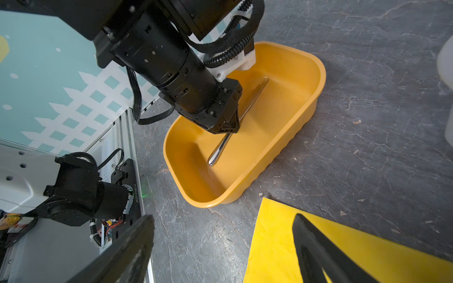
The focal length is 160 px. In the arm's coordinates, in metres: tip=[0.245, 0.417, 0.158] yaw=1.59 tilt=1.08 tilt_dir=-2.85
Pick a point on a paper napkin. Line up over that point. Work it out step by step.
Paper napkin: at (274, 244)
Where the gripper would land: (270, 232)
Offset right in the picture: about 0.003 m
Offset up in the picture: about -0.012 m
Picture right, in the arm's axes = (cos(yaw), sin(yaw)) = (cos(1.59), sin(1.59)) = (-0.019, 1.000)
Picture up, in the arm's axes = (-sin(yaw), cos(yaw)) = (-1.000, -0.019)
Move = offset right * picture right + offset up * picture up = 0.003 * (-0.019, 1.000) + (-0.012) * (-1.000, -0.019) = (0.012, 0.003) m
Goal = tip + move = (0.245, 0.417) + (0.012, 0.003) = (0.257, 0.420) m
Length of the move = sqrt(0.012^2 + 0.003^2) = 0.012 m
Lined up before moving (within 0.02 m)? 0.012 < 0.02, so yes
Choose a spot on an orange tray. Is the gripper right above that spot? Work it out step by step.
Orange tray: at (306, 105)
Where the gripper would land: (270, 232)
Offset right in the picture: about 0.075 m
Offset up in the picture: about 0.117 m
Picture right, in the arm's axes = (cos(yaw), sin(yaw)) = (cos(1.59), sin(1.59)) = (-0.019, 1.000)
Picture up, in the arm's axes = (-sin(yaw), cos(yaw)) = (-1.000, -0.019)
Move = offset right * picture right + offset up * picture up = 0.075 * (-0.019, 1.000) + 0.117 * (-1.000, -0.019) = (-0.118, 0.073) m
Goal = tip + move = (0.245, 0.417) + (-0.118, 0.073) = (0.127, 0.490) m
Length of the move = sqrt((-0.118)^2 + 0.073^2) = 0.139 m
Lined up (within 0.02 m)? 0.139 >= 0.02, so no
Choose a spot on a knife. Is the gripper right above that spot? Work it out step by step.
Knife: at (252, 98)
Where the gripper would land: (270, 232)
Offset right in the picture: about 0.003 m
Offset up in the picture: about 0.209 m
Picture right, in the arm's axes = (cos(yaw), sin(yaw)) = (cos(1.59), sin(1.59)) = (-0.019, 1.000)
Picture up, in the arm's axes = (-sin(yaw), cos(yaw)) = (-1.000, -0.019)
Move = offset right * picture right + offset up * picture up = 0.003 * (-0.019, 1.000) + 0.209 * (-1.000, -0.019) = (-0.209, -0.001) m
Goal = tip + move = (0.245, 0.417) + (-0.209, -0.001) = (0.036, 0.416) m
Length of the move = sqrt((-0.209)^2 + (-0.001)^2) = 0.209 m
Lined up (within 0.02 m)? 0.209 >= 0.02, so no
